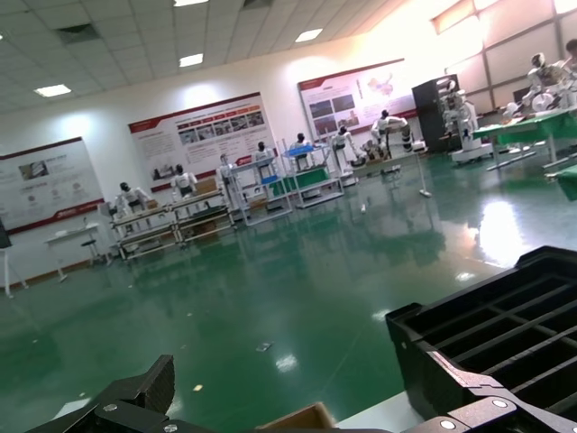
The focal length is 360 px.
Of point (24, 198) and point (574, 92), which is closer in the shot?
point (574, 92)

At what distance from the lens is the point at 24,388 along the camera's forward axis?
2728 millimetres

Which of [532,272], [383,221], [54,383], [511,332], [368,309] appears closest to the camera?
[511,332]

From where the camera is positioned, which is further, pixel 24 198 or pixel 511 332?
pixel 24 198

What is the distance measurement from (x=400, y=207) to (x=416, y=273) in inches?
88.31

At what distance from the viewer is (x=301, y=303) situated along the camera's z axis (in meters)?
2.828

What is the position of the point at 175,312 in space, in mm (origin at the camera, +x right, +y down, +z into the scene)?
(-1068, 940, 3400)

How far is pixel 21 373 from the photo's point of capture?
3013 millimetres

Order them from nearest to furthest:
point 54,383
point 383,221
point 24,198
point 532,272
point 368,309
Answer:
point 532,272 < point 368,309 < point 54,383 < point 383,221 < point 24,198

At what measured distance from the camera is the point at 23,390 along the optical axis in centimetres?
269.9

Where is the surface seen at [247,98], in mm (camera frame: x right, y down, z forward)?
(-815, -2447, 7449)

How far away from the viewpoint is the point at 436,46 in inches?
310.91

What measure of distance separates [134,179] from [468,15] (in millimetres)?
7385

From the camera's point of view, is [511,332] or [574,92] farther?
[574,92]

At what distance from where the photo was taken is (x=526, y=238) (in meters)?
2.770

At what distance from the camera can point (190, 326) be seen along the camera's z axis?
3.001 metres

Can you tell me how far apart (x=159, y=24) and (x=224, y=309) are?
4414 millimetres

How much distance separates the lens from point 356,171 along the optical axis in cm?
527.6

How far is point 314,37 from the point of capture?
729.6 cm

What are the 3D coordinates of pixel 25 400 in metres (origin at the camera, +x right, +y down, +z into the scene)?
(-1.884, 1.345, 2.533)

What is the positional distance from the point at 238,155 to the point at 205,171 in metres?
0.769

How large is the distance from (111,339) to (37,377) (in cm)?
58.7

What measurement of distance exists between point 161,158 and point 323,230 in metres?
4.025
